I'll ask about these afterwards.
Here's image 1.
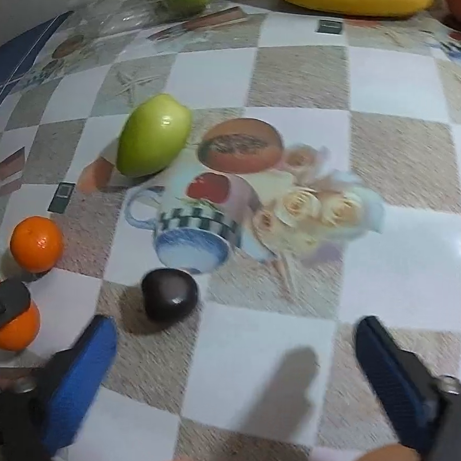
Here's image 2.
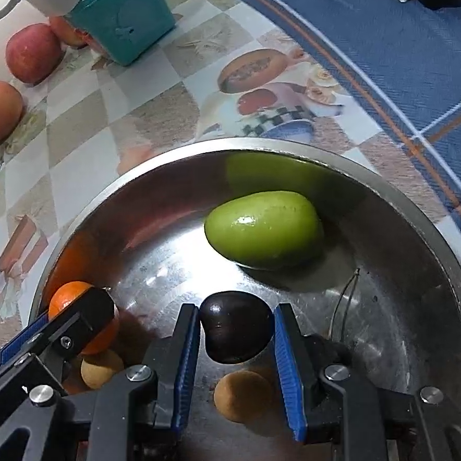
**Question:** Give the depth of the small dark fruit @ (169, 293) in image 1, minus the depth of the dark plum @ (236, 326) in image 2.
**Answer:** 0.032 m

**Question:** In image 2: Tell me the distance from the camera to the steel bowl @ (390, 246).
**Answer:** about 0.137 m

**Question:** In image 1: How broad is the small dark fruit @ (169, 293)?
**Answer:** about 0.028 m

